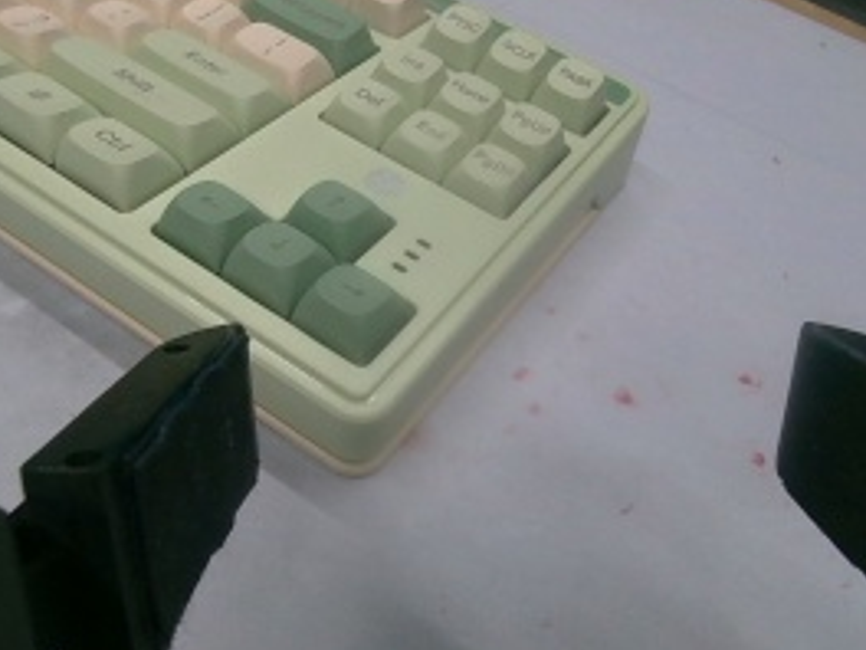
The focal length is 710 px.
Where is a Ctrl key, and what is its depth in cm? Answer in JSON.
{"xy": [113, 159], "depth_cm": 15.4}
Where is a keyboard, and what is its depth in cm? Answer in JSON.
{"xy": [277, 142], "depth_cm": 17.7}
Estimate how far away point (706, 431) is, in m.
0.18
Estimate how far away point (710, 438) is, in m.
0.18
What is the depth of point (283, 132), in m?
0.18
